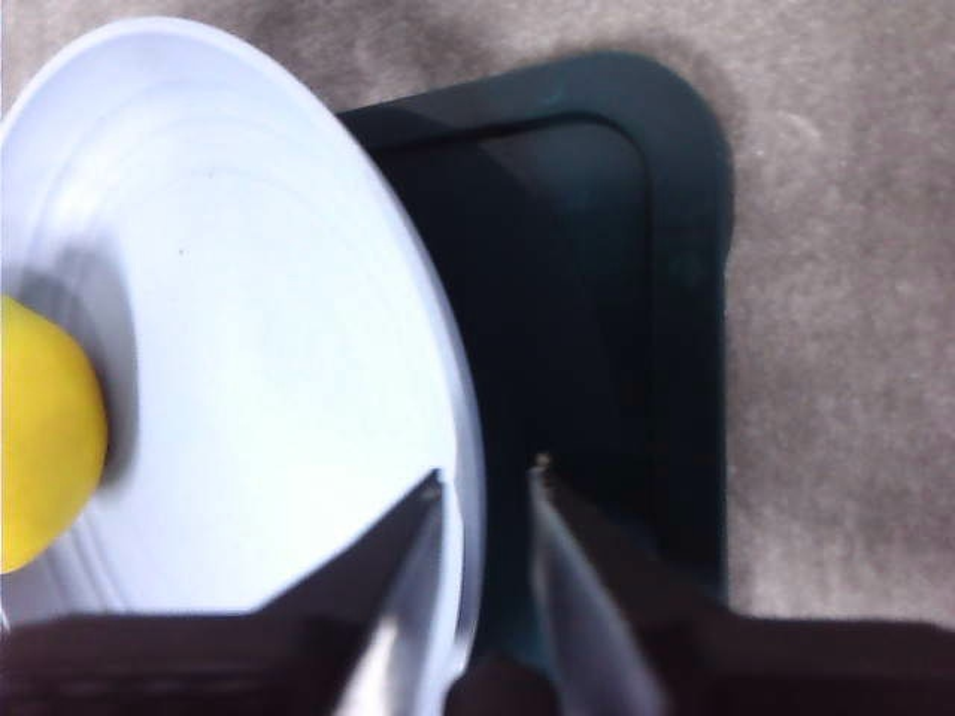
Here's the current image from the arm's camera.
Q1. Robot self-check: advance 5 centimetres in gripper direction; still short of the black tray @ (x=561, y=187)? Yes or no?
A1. no

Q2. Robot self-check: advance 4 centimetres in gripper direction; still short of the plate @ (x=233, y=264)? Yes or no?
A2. yes

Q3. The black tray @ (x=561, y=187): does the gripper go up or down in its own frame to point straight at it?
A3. up

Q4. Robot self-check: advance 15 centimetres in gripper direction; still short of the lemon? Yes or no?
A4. no

